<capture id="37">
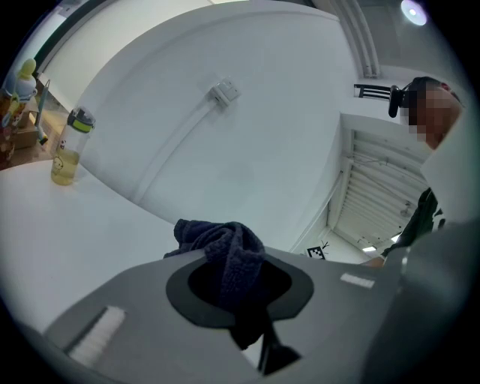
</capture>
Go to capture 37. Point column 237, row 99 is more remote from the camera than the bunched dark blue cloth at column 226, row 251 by 0.299 m.
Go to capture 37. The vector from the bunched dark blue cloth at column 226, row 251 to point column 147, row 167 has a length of 0.393 m.
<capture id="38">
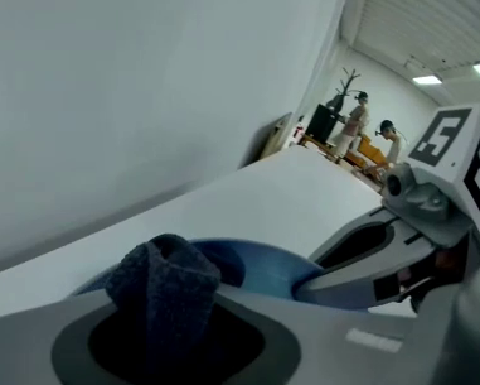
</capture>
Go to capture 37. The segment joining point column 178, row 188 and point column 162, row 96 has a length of 0.324 m.
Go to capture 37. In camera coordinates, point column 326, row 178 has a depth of 1.170 m.
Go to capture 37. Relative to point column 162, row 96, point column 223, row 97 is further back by 0.072 m.
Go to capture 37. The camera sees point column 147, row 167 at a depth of 0.321 m.
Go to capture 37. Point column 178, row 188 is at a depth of 0.406 m.
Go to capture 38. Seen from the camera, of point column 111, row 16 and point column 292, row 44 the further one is point column 292, row 44.
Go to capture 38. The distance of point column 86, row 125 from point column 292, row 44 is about 0.769 m.
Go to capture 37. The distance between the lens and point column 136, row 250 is 0.188 m.
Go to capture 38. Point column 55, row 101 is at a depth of 0.107 m.
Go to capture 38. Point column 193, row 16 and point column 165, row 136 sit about 0.190 m from each other.
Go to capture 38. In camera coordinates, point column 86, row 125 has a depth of 0.153 m.
